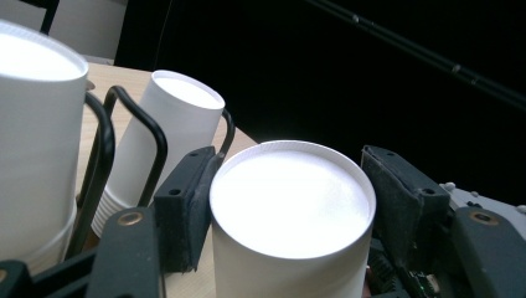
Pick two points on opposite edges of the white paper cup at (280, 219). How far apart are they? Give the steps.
True size ≈ 4.8 cm
Edges: (213, 219), (372, 219)
Size in pixels = 372 - 213 = 159 px
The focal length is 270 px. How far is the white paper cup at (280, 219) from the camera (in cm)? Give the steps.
Depth = focal length * true size / size in pixels = 270 * 4.8 / 159 = 8.2 cm
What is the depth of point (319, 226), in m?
0.08
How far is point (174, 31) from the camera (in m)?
1.38
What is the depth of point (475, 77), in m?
0.82
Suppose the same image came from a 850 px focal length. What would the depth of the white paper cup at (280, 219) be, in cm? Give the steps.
Depth = focal length * true size / size in pixels = 850 * 4.8 / 159 = 25.7 cm
